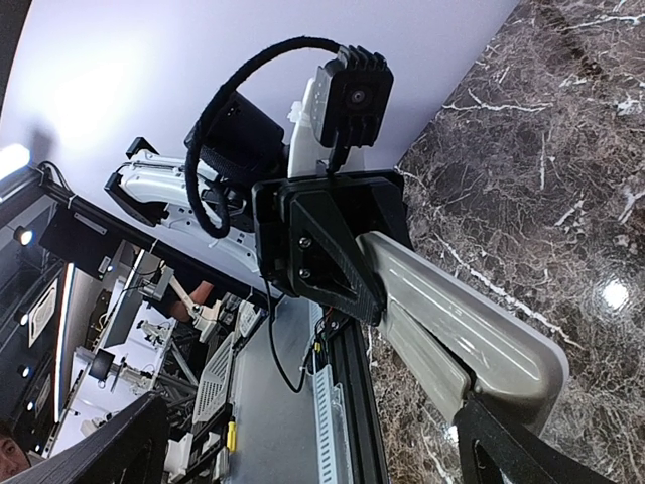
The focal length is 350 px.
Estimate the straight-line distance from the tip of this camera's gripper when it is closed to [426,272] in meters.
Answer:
0.07

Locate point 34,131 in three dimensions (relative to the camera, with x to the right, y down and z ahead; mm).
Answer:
(-684, -273, 628)

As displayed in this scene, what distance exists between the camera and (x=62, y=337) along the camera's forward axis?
12.845 ft

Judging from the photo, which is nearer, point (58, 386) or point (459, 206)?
point (459, 206)

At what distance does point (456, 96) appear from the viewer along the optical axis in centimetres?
58.6

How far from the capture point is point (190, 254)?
2.739ft

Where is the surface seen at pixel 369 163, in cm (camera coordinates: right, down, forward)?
(11.9, -16.7, 71.1)

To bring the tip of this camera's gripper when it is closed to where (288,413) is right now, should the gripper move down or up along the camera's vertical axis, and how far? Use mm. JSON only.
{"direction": "down", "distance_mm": 255}

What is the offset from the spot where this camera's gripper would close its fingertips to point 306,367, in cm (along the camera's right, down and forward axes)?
(-1.1, 17.4, 50.8)

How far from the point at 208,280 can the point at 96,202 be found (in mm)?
355

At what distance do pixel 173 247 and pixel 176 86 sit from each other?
15.52 inches

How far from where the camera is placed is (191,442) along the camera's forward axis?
90.1cm

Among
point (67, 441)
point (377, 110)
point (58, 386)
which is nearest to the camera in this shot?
point (377, 110)

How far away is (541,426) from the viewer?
0.263ft

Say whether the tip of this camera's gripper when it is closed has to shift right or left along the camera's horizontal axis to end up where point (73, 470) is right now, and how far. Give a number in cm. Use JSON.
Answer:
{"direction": "left", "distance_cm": 5.0}

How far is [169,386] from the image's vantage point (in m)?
3.22

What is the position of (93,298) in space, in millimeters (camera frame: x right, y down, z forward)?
(-3313, 845, 4448)

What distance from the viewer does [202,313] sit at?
1.40 m

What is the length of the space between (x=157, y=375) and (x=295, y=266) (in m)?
3.57

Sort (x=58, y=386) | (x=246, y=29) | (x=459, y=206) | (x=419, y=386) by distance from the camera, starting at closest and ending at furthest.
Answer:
(x=419, y=386), (x=459, y=206), (x=246, y=29), (x=58, y=386)

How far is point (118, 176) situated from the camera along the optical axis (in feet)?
1.39

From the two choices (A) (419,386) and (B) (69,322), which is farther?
(B) (69,322)

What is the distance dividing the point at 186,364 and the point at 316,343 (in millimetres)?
3412

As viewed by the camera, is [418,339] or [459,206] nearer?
[418,339]

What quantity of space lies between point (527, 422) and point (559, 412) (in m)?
0.20

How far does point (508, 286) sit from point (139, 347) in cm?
382.5

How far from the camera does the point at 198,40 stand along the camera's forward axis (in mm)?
577
